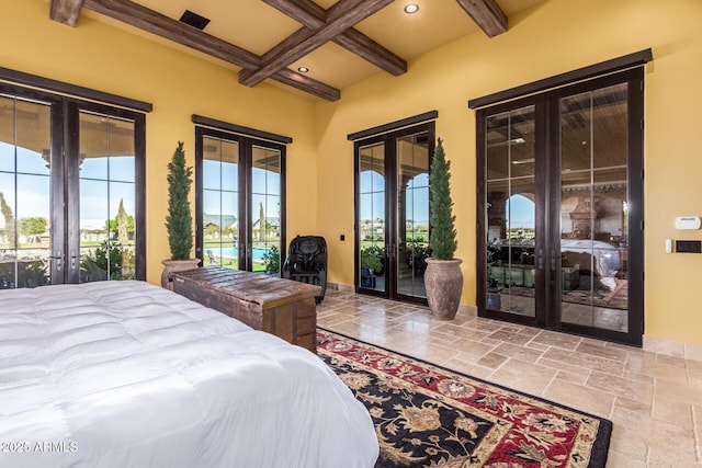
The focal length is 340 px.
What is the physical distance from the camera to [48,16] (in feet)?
12.7

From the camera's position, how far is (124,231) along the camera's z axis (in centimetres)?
447

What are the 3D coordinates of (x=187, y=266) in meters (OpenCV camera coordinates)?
(-2.18, 0.44, 4.49)

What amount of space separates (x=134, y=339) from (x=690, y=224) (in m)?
4.29

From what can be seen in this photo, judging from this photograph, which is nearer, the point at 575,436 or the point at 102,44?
the point at 575,436

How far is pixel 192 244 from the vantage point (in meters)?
4.74

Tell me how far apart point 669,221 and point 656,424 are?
6.73 feet

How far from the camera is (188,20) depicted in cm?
416

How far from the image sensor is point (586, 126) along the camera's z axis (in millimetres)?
3693

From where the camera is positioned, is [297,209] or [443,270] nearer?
[443,270]

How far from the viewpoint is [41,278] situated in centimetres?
389

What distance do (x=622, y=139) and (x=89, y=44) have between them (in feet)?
20.3

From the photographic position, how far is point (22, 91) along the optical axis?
3.76 meters

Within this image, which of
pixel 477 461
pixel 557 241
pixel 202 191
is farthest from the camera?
pixel 202 191

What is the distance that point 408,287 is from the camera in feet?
17.7

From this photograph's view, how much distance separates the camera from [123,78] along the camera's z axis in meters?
4.43

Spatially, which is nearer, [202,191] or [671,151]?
[671,151]

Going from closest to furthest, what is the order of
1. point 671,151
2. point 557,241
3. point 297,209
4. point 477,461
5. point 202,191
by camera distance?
point 477,461 → point 671,151 → point 557,241 → point 202,191 → point 297,209

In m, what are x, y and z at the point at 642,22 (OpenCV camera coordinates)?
(2.87, -2.08, 3.33)

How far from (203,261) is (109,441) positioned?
4849 millimetres

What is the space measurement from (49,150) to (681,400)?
6347mm

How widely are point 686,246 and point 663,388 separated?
141 centimetres

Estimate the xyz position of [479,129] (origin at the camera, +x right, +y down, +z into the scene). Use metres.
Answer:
(1.71, -1.38, 4.48)
